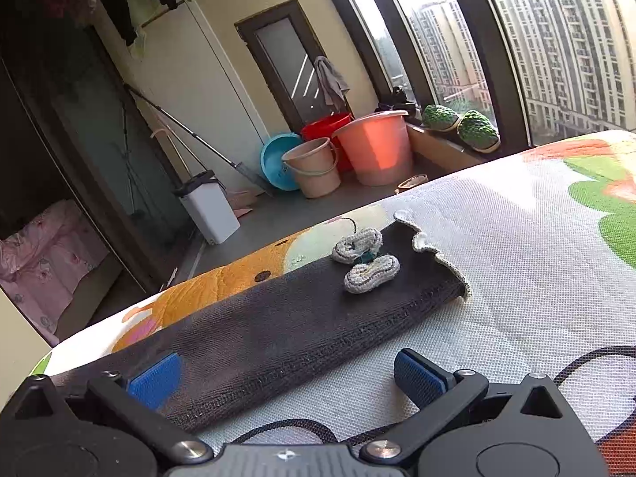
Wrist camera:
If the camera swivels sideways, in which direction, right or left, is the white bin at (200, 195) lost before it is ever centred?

right

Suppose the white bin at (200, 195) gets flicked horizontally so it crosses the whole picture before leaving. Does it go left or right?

right

